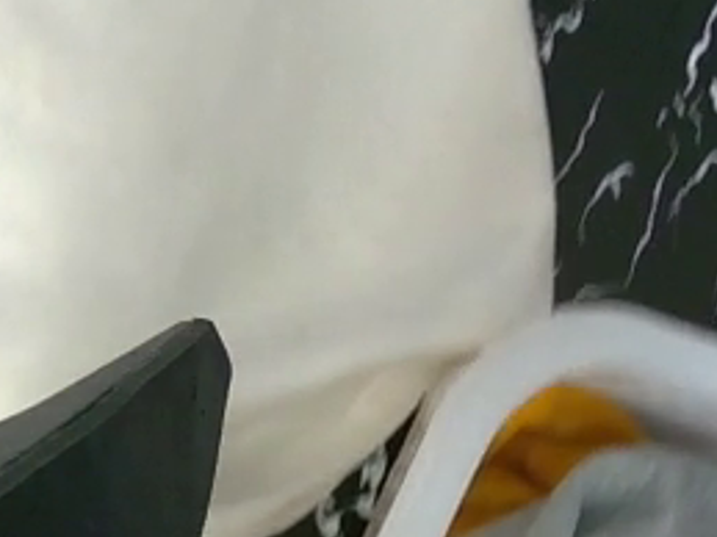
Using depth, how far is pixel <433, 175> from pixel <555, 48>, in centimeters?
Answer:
5.4 cm
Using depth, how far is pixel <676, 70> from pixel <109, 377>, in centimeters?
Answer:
25.4 cm
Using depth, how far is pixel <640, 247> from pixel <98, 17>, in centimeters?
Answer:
17.7 cm
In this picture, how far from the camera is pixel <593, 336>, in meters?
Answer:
0.232 m
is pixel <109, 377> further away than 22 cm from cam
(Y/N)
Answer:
N
